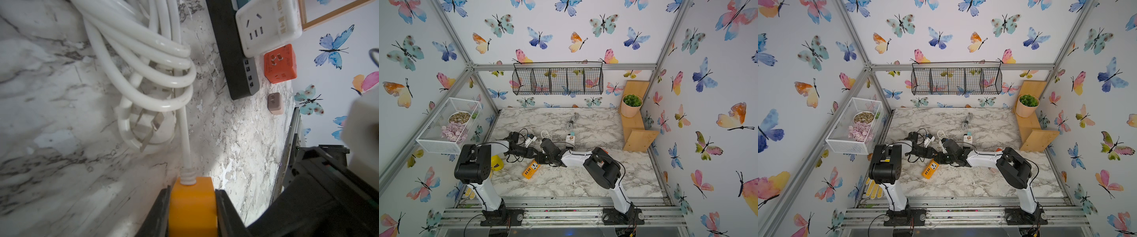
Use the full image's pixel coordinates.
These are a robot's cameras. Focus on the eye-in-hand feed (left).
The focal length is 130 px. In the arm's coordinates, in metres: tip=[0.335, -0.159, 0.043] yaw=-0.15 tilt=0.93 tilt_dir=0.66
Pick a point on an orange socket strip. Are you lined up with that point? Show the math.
Orange socket strip: pixel (192, 205)
Going straight down, the gripper lands at: (166, 185)
Offset right in the picture ≈ -0.014 m (as if seen from straight overhead; perspective puts the point's pixel right of the landing spot)
Offset up in the picture ≈ 0.003 m
Picture right, in the arm's axes = (cos(yaw), sin(yaw)) = (cos(-0.15), sin(-0.15)) = (0.989, -0.149)
Picture up, in the arm's axes = (-sin(yaw), cos(yaw)) = (0.149, 0.989)
Move = offset right · picture right + offset up · picture up = -0.014 · (0.989, -0.149) + 0.003 · (0.149, 0.989) = (-0.013, 0.005) m
Goal = tip + move = (0.335, -0.159) + (-0.013, 0.005) = (0.322, -0.154) m
Distance to move = √((-0.013)² + 0.005²) = 0.014 m
Lined up (within 0.02 m)? 0.014 < 0.02, so yes
